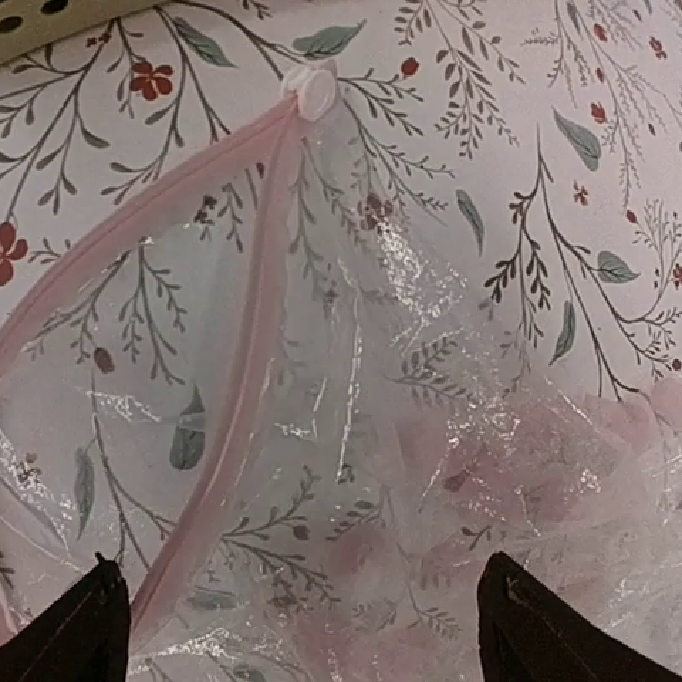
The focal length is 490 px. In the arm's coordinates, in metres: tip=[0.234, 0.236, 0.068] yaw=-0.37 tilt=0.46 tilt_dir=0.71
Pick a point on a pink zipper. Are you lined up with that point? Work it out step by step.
Pink zipper: pixel (252, 355)
Spot straight below the gripper: (258, 493)
Gap right in the image ≈ 0.000 m
Gap up in the image ≈ 0.045 m
Image right, in the arm's axes = (cos(yaw), sin(yaw)) = (cos(-0.37), sin(-0.37)) = (0.932, -0.362)
Image up, in the arm's axes = (-sin(yaw), cos(yaw)) = (0.362, 0.932)
Move = gap right * image right + gap up * image up = 0.000 * (0.932, -0.362) + 0.045 * (0.362, 0.932) = (0.016, 0.042) m
New position = tip + move = (0.234, 0.236) + (0.016, 0.042) = (0.250, 0.278) m
Distance to move = sqrt(0.016^2 + 0.042^2) = 0.045 m
Lined up (within 0.02 m)? 0.045 >= 0.02, so no
